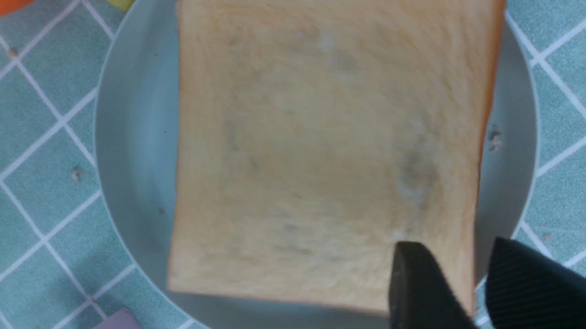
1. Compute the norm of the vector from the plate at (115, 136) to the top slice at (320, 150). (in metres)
approx. 0.100 m
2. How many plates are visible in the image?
There is one plate visible.
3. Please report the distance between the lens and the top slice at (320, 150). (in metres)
approx. 0.158 m
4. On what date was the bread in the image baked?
The photo cannot show this.
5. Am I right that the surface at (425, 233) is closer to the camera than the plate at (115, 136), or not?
yes
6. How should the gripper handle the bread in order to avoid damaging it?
Grip it gently by the edges.
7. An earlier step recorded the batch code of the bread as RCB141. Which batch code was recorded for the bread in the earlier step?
The batch code recorded for the bread was RCB141.
